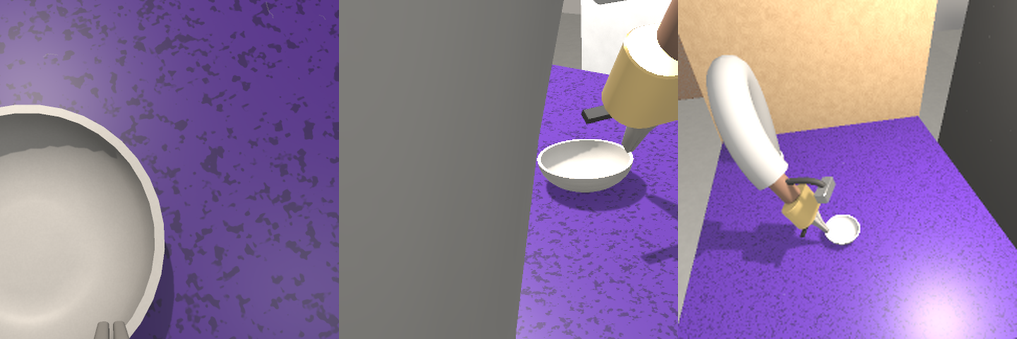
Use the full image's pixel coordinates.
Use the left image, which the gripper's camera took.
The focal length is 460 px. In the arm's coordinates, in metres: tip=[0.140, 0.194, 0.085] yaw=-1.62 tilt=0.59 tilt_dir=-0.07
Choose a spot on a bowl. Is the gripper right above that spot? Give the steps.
Bowl: at (19, 231)
Spot straight below the gripper: (110, 333)
Offset right in the image ≈ -0.031 m
Offset up in the image ≈ 0.034 m
Image right, in the arm's axes = (cos(yaw), sin(yaw)) = (cos(-1.62), sin(-1.62)) = (-0.049, -0.999)
Image up, in the arm's axes = (-sin(yaw), cos(yaw)) = (0.999, -0.049)
Move = offset right × image right + offset up × image up = -0.031 × (-0.049, -0.999) + 0.034 × (0.999, -0.049) = (0.035, 0.029) m
Goal = tip + move = (0.140, 0.194) + (0.035, 0.029) = (0.175, 0.223) m
Length of the move = √(0.035² + 0.029²) = 0.045 m
Lined up (within 0.02 m)? 0.045 ≥ 0.02, so no
